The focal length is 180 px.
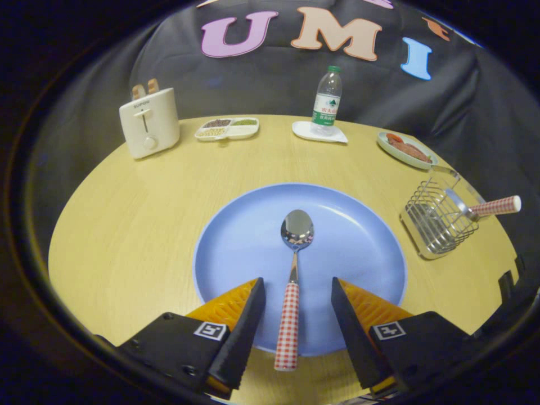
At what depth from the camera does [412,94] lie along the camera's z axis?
48.3 cm

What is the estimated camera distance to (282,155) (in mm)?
362

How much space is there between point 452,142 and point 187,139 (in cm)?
123.2

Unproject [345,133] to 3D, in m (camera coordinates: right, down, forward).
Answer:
(0.224, -0.254, 0.505)

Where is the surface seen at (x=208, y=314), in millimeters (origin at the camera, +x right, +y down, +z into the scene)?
(-41, 74, 86)

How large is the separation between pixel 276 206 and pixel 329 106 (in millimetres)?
344

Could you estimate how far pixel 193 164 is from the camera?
1.092ft

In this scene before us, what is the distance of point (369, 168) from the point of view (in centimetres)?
34.2

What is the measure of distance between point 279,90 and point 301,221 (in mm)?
639

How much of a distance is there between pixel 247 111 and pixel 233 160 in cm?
45.0

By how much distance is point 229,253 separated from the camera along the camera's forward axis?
0.18 m

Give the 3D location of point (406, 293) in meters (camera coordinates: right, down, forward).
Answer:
(0.147, 0.117, 0.138)

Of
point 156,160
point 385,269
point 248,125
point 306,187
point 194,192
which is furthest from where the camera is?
point 248,125

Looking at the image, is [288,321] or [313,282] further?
[313,282]

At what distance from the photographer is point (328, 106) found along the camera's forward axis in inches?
15.06

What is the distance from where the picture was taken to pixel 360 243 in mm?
186

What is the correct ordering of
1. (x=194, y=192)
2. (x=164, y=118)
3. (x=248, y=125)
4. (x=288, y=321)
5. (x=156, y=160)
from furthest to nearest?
(x=248, y=125) → (x=156, y=160) → (x=164, y=118) → (x=194, y=192) → (x=288, y=321)

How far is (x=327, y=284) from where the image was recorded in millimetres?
154

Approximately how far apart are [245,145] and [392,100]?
2.238 ft

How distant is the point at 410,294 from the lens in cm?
13.6

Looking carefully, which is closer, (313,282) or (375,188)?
(313,282)

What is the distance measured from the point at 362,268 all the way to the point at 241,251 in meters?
0.13

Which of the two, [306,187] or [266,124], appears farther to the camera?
[266,124]
